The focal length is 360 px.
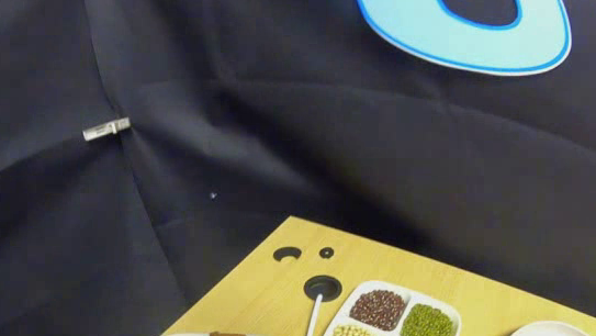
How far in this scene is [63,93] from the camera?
0.588 metres

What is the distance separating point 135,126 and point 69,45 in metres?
0.259

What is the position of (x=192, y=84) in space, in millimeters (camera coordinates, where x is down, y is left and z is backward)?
(-200, 194, -679)

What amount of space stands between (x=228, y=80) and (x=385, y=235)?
424 millimetres

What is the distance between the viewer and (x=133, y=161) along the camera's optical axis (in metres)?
0.739

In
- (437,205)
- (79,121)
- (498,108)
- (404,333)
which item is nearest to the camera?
(404,333)

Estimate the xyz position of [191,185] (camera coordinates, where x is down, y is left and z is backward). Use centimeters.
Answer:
(3.9, 23.9, -79.4)

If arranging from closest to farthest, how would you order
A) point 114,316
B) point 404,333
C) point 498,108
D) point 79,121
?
point 404,333, point 498,108, point 79,121, point 114,316

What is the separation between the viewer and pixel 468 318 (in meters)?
0.426

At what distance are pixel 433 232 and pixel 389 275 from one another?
0.122m

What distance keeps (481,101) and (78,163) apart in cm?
71.1

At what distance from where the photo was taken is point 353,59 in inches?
20.67

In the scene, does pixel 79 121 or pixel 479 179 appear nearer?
pixel 479 179

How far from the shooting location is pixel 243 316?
451 mm

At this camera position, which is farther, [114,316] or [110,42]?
[114,316]

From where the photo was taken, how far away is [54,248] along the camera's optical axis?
58.2 cm

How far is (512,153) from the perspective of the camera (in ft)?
1.506

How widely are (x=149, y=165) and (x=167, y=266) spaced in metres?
0.309

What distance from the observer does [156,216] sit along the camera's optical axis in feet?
2.623

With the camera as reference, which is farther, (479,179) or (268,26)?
(268,26)

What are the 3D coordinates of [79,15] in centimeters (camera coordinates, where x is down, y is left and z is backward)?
(-40.3, 40.2, -58.5)

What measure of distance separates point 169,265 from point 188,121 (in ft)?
1.416

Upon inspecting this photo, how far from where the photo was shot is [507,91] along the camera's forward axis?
16.84 inches
